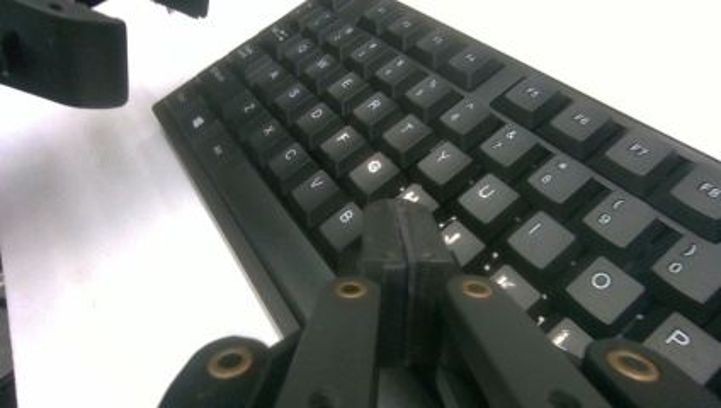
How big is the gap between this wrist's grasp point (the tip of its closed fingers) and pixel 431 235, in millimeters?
32

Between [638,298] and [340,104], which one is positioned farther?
[340,104]

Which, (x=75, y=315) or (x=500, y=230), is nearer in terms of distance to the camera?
(x=500, y=230)

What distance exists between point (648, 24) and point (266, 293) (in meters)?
0.197

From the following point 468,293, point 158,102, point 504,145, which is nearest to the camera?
point 468,293

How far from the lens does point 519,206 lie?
10.8cm

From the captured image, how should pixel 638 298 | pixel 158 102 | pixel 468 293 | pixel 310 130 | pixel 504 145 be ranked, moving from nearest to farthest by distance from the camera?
pixel 468 293
pixel 638 298
pixel 504 145
pixel 310 130
pixel 158 102

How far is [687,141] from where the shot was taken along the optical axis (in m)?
0.130

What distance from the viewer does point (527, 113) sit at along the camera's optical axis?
12.3 centimetres

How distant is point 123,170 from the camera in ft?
0.614

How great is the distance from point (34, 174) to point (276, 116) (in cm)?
15.0

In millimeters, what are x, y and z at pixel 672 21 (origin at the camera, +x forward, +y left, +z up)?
(160, -137, 81)

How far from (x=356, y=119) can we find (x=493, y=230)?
68 mm

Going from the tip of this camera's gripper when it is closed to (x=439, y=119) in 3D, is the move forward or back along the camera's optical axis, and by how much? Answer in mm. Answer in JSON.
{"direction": "forward", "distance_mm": 18}

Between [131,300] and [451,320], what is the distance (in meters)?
0.136

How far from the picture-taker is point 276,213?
13.0cm

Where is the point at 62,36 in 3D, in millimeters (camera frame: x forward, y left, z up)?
(80, 65, 37)

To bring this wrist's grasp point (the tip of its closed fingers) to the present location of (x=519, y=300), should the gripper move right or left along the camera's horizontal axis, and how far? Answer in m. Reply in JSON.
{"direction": "right", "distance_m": 0.032}

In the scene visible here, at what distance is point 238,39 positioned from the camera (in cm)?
22.8

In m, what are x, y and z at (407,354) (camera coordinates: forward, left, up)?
(0.077, -0.010, -0.031)

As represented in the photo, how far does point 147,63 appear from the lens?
9.31 inches

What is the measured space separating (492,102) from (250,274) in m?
0.105

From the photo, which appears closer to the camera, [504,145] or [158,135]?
[504,145]

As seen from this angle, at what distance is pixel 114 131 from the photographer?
8.12 inches

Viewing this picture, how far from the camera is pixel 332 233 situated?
118 millimetres

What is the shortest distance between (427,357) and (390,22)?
0.488ft

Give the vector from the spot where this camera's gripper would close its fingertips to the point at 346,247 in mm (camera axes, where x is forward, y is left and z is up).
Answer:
(1, 13, -5)
